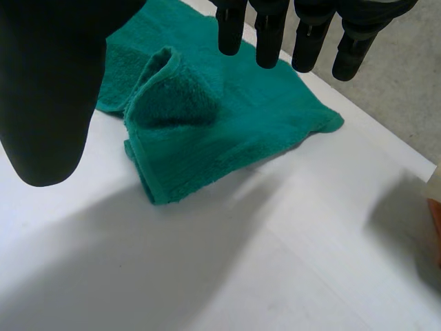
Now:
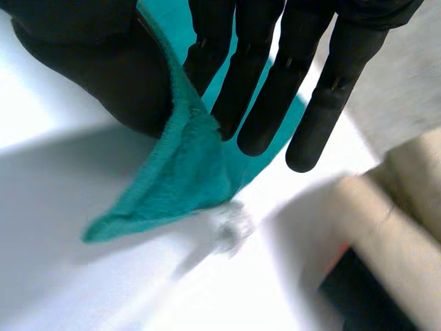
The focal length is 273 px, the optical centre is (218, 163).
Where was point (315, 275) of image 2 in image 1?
[430, 271]
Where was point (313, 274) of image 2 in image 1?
[427, 270]
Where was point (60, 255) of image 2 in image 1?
[239, 282]
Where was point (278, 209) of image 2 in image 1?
[369, 216]
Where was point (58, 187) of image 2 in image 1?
[214, 230]
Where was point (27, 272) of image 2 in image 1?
[224, 298]
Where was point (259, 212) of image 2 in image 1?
[356, 222]
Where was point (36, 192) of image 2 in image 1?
[203, 236]
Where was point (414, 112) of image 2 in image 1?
out of view
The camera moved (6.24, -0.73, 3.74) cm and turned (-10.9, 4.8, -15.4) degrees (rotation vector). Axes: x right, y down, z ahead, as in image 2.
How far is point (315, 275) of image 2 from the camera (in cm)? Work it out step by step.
Same point in image 1: (430, 271)
Lens distortion: small
Corrected for the turn = (430, 271) rotated by (10.9, -4.8, 15.4) degrees = (358, 254)
Parallax in x = 358 − 315 = 43 px
Pixels from centre = 358 − 218 = 140 px
Depth = (focal length × move right − pixels from centre × move ahead) / parallax = (273 × 6.24 − 140 × 3.74) / 43 = (1703.52 − 523.6) / 43 = 1179.92 / 43 = 27.4 cm
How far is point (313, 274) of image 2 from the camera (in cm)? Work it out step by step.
Same point in image 1: (427, 270)
Lens distortion: small
Corrected for the turn = (427, 270) rotated by (10.9, -4.8, 15.4) degrees = (356, 252)
Parallax in x = 356 − 313 = 43 px
Pixels from centre = 356 − 218 = 138 px
Depth = (focal length × move right − pixels from centre × move ahead) / parallax = (273 × 6.24 − 138 × 3.74) / 43 = (1703.52 − 516.12) / 43 = 1187.4 / 43 = 27.6 cm
